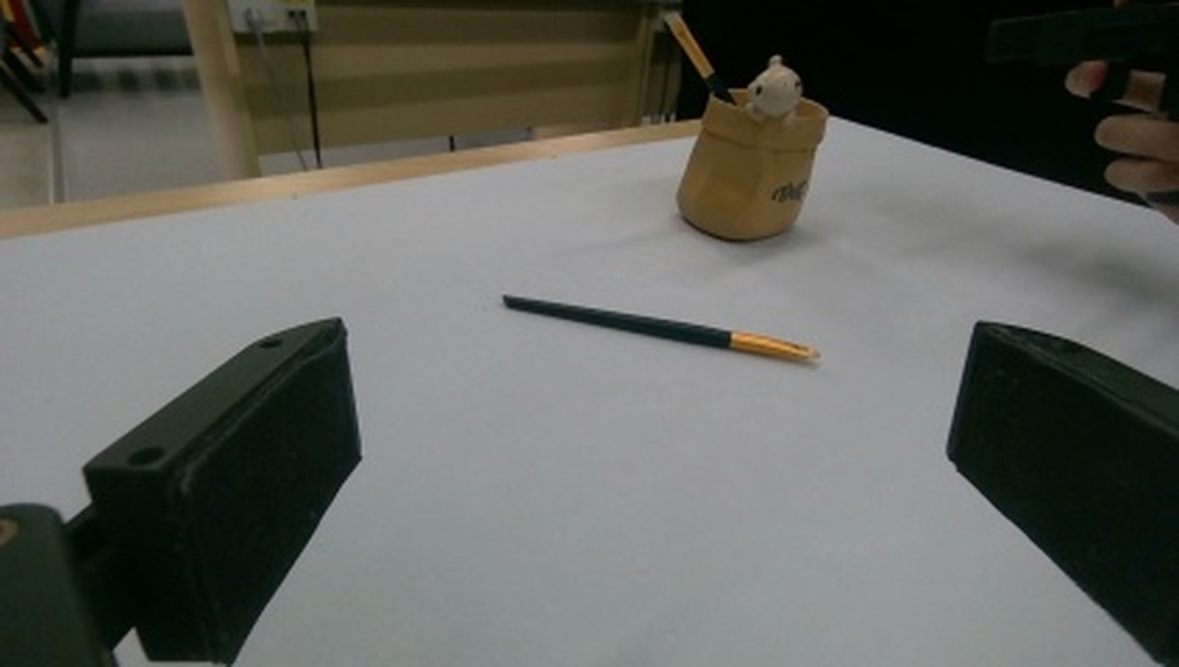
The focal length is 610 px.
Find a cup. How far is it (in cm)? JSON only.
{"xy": [746, 173], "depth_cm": 35.6}
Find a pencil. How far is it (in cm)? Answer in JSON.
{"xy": [643, 326], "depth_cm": 28.2}
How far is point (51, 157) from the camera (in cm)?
217.6
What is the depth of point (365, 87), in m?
1.503
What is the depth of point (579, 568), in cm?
17.7
